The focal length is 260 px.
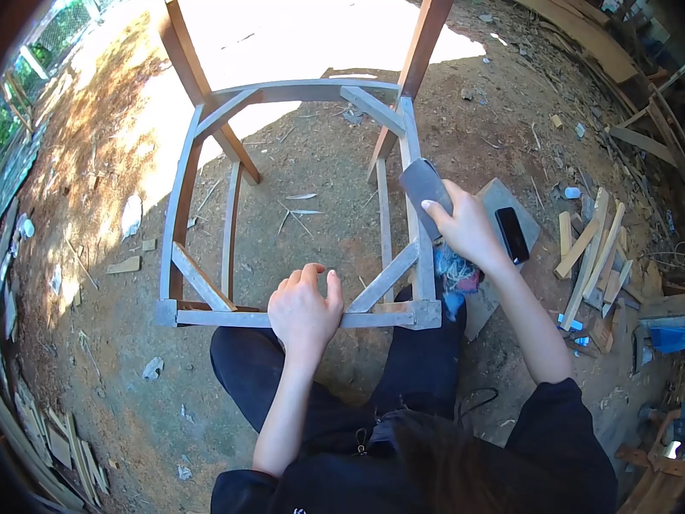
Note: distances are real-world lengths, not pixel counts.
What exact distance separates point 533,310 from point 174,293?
0.465 m

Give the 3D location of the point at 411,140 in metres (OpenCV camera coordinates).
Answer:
(0.106, -0.183, 0.373)

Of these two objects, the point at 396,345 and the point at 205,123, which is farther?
the point at 396,345

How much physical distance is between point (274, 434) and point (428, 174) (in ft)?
1.253

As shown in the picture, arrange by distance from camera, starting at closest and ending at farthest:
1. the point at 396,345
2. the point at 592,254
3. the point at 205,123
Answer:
the point at 205,123 < the point at 396,345 < the point at 592,254

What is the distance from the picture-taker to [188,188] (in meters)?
0.361

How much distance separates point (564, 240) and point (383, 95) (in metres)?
0.966

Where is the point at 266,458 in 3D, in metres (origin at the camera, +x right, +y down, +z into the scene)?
(-0.101, 0.254, 0.253)

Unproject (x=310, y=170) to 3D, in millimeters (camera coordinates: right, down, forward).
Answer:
(-106, -281, 816)

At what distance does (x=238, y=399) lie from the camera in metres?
0.447

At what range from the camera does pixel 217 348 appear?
0.498 metres

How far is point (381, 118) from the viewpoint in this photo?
394 millimetres

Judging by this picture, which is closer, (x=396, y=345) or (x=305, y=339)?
(x=305, y=339)

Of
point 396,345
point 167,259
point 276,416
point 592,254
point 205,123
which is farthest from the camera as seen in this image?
point 592,254

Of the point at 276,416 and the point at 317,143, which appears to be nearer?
the point at 276,416

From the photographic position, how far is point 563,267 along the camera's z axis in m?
0.760

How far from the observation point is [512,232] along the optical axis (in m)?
0.677

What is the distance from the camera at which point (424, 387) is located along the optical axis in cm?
42.9

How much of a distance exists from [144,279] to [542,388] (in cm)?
107.1

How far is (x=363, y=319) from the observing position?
0.319 meters

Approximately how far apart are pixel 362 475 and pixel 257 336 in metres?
0.346

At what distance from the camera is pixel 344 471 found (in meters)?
0.239

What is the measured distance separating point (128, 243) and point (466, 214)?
41.76 inches
